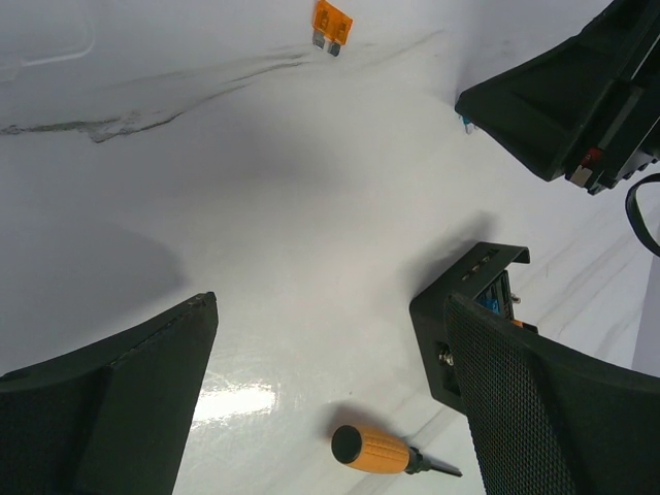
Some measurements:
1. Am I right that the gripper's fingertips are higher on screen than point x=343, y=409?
yes
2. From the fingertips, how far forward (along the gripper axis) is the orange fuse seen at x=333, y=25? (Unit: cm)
11.3cm
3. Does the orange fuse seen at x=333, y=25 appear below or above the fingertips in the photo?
above
